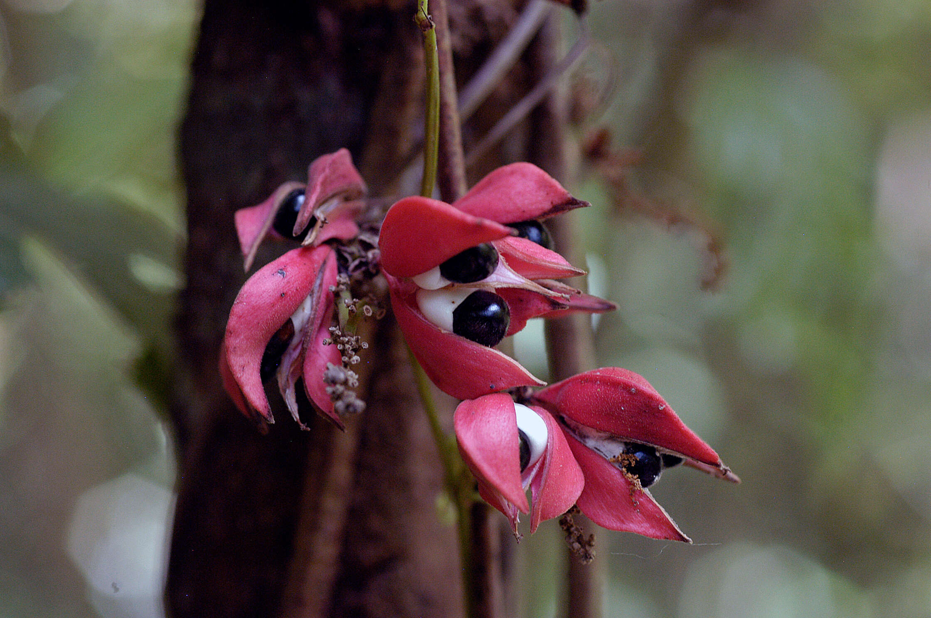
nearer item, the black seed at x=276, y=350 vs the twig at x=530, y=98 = black seed
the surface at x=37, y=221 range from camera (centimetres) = 21
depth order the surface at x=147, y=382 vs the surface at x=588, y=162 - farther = surface at x=588, y=162
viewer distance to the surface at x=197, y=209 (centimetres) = 20
